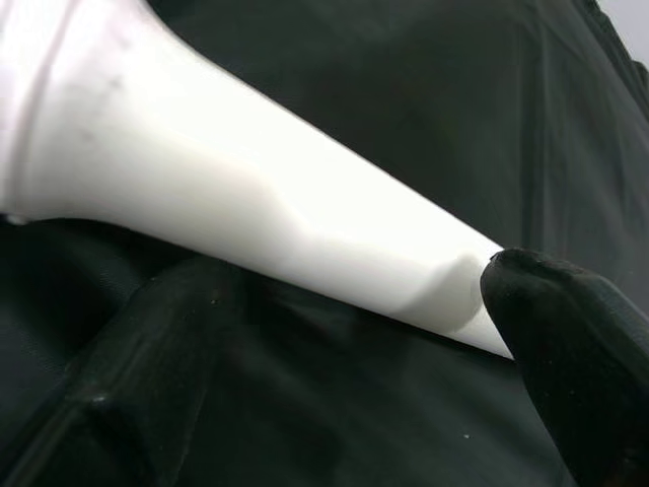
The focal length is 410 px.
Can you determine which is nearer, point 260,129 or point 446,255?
point 260,129

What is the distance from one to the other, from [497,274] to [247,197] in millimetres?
56

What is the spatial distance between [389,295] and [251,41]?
83 millimetres

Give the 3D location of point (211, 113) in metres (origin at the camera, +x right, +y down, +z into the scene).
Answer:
(-0.019, -0.021, 0.067)

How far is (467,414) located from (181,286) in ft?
0.332

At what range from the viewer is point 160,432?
0.061m

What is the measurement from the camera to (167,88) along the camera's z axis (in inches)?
2.48

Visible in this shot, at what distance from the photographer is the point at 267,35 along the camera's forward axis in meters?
0.124

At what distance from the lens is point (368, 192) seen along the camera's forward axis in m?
0.089

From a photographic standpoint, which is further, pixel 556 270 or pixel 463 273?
pixel 463 273

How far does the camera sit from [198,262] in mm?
80

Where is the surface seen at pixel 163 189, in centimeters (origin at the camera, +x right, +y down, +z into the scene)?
(-2.7, -0.9, 6.7)

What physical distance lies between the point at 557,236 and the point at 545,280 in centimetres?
14.8

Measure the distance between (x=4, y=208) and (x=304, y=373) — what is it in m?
0.073

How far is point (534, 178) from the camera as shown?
0.699 ft

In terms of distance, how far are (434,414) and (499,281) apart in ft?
0.180

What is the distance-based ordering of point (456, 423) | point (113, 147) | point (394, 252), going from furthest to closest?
point (456, 423)
point (394, 252)
point (113, 147)

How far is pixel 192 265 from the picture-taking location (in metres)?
0.078

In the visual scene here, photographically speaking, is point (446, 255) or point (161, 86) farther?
point (446, 255)

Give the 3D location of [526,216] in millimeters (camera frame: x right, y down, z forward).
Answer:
(93, -12, 191)

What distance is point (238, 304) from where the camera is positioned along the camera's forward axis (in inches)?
3.46

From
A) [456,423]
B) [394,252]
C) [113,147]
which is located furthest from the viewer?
[456,423]

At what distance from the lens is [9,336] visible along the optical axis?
74 millimetres
